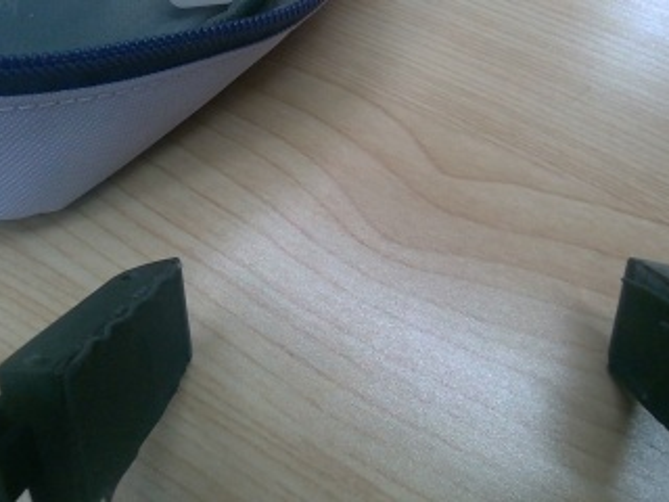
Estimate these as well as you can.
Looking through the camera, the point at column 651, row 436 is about 8.7 cm away.
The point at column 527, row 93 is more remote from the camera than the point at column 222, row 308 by 2.6 cm.
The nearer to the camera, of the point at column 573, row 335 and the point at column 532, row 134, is the point at column 573, row 335.
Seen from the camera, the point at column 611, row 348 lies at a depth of 9.1 cm.
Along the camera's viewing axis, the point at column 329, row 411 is 9.3 cm out.
